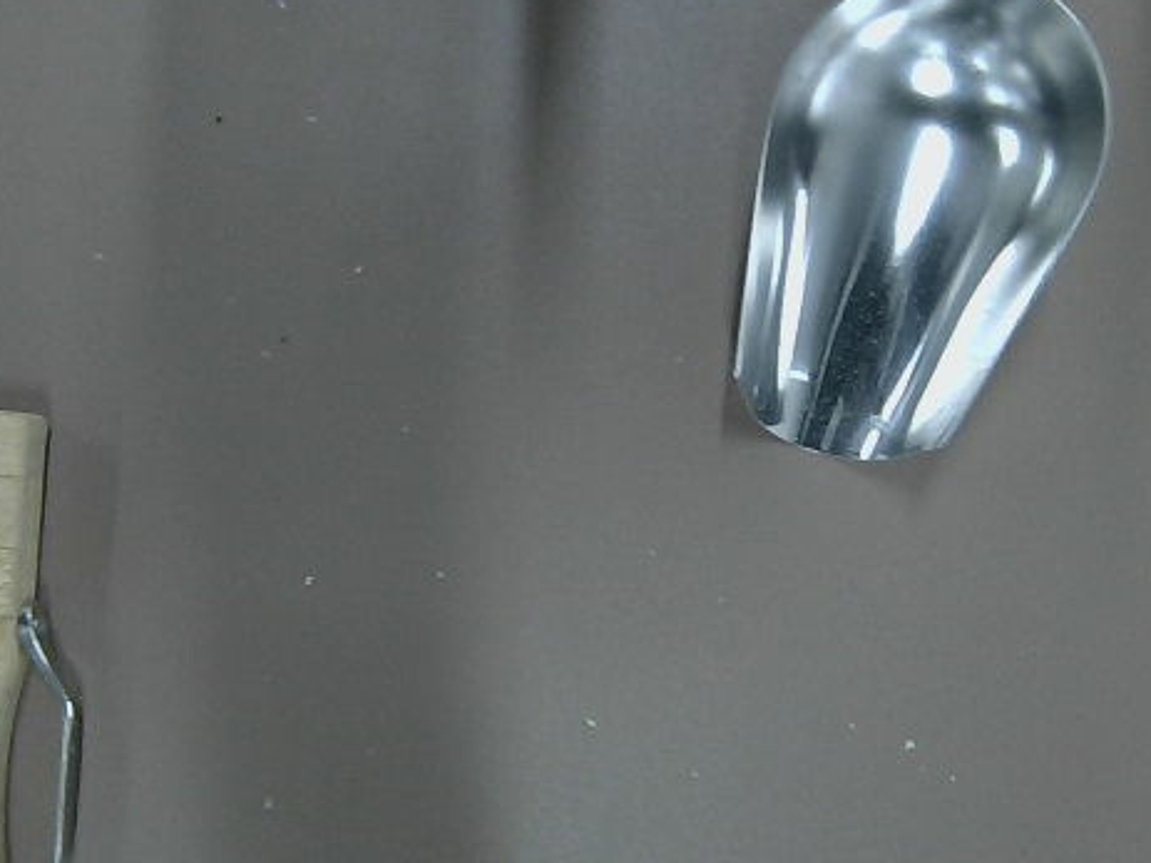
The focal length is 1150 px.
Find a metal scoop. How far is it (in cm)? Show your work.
Pixel: (940, 115)
Opposite edges: (771, 115), (1095, 183)
Span in pixels = sqrt((1095 - 771)**2 + (183 - 115)**2) = 331 px
Physical span ~ 9.7 cm
Depth = focal length * physical span / span in pixels = 1150 * 9.7 / 331 = 33.7 cm
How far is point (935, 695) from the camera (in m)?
0.370
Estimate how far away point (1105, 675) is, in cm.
36.8
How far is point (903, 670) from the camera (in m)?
0.370
